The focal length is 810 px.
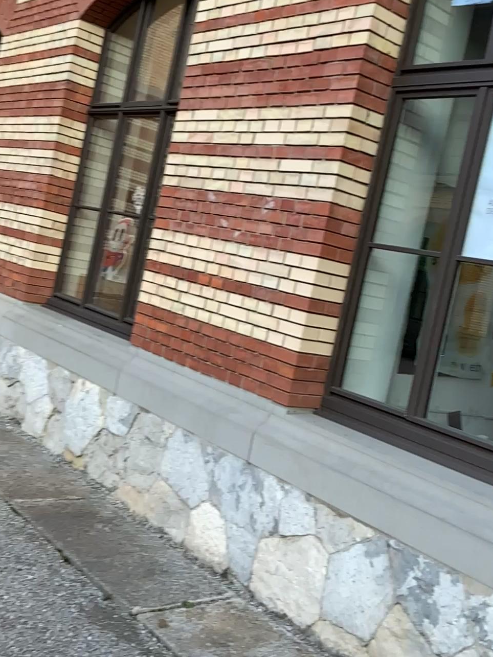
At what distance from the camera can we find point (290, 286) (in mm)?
4195

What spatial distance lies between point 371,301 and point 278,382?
75 centimetres

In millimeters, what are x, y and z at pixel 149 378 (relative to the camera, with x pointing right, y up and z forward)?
(-589, -299, 4902)

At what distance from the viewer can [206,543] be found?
14.0 ft

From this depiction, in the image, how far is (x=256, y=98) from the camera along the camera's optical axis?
449 centimetres

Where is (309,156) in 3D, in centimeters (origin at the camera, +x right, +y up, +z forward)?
(33, 89, 413)

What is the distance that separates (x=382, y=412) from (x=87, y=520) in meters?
1.75

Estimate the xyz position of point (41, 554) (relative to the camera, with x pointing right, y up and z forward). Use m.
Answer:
(-1.00, -1.10, 4.00)

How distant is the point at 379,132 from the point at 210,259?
121 cm

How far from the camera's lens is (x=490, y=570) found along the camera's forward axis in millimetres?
3060

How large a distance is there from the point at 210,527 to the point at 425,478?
1.32 meters

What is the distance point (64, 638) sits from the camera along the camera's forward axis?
325cm

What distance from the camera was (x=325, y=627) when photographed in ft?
11.9

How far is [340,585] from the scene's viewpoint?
3.57 m

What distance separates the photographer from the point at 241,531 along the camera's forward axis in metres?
4.11

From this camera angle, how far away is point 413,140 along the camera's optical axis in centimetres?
428
